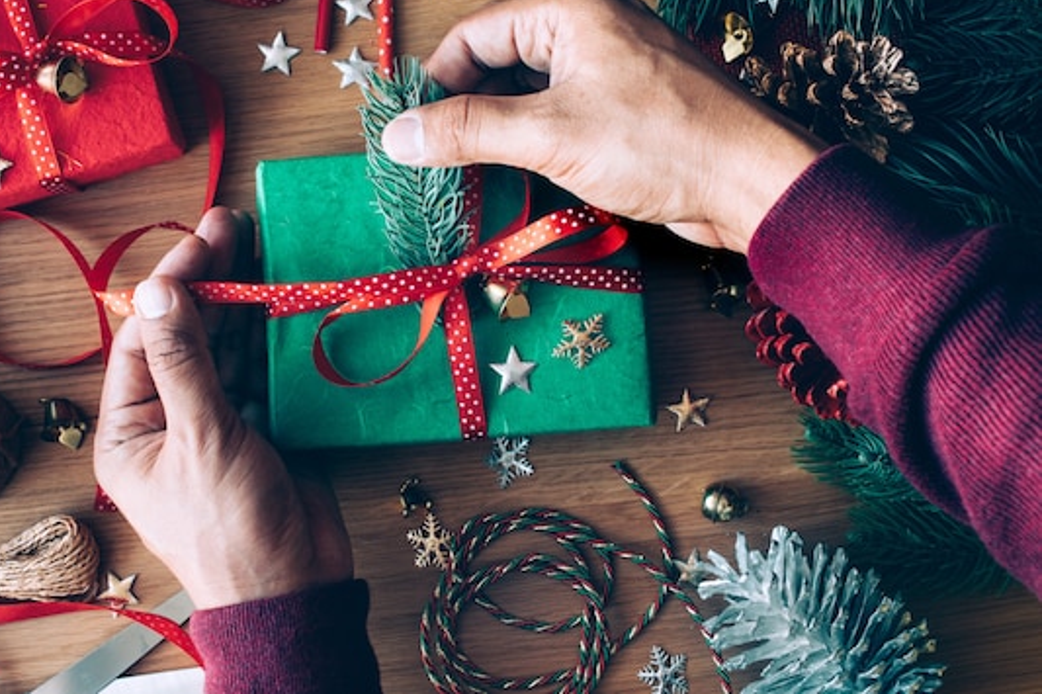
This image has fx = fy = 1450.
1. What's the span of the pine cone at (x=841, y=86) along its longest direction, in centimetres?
6.7
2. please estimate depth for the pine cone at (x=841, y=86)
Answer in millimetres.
579
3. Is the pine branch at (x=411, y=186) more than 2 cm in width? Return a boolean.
true
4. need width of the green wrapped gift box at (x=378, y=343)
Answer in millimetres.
169
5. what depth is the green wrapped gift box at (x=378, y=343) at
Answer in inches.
23.9
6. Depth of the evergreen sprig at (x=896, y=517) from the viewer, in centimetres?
61.0
